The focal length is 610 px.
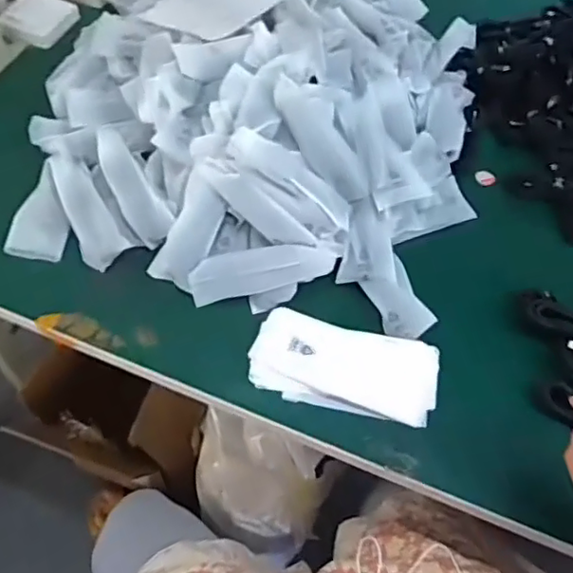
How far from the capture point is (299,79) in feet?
2.243

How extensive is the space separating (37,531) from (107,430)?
1.397 ft

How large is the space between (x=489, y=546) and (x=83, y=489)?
2.865 feet

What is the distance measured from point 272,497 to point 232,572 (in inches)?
7.07

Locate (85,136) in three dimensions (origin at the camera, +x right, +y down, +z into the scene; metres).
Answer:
(-0.246, -0.184, 0.745)

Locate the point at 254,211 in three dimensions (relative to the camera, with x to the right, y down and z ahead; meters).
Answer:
(-0.034, -0.082, 0.659)

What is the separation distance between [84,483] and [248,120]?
91.4 centimetres

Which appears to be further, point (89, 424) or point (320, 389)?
point (89, 424)

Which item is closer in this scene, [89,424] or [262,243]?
[262,243]

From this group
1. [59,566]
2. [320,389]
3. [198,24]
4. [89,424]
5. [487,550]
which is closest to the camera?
[320,389]

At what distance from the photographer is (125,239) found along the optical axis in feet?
2.225

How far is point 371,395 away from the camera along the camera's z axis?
0.607 metres

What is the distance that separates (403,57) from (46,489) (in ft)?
3.581

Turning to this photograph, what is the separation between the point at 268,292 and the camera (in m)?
0.655

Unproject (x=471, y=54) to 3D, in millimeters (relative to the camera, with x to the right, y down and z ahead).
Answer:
(262, -330, 866)

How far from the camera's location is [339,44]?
809 mm

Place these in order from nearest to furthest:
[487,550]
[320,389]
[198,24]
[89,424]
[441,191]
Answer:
[320,389] → [487,550] → [441,191] → [198,24] → [89,424]

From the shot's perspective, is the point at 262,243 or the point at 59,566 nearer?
the point at 262,243

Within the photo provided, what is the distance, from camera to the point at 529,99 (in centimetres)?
80.3

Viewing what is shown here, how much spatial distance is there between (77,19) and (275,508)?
0.761 meters

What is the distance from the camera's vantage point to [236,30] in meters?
0.844

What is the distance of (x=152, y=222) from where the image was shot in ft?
2.257

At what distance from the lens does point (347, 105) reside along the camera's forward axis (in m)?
0.717
